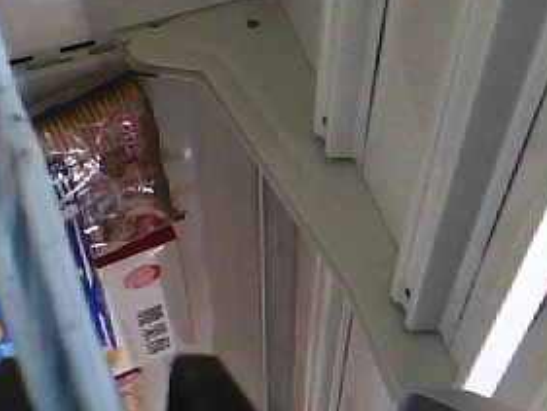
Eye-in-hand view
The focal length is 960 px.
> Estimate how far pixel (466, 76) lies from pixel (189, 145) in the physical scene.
16.1 inches
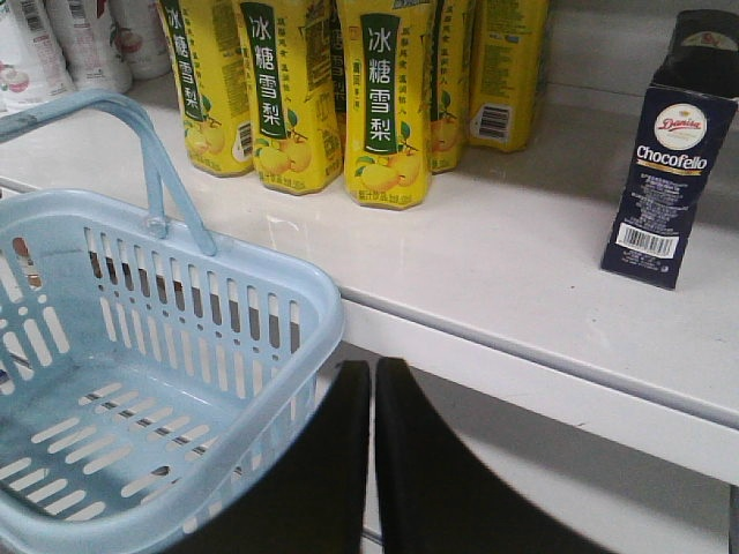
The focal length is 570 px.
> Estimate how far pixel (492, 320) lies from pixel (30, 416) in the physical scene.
14.3 inches
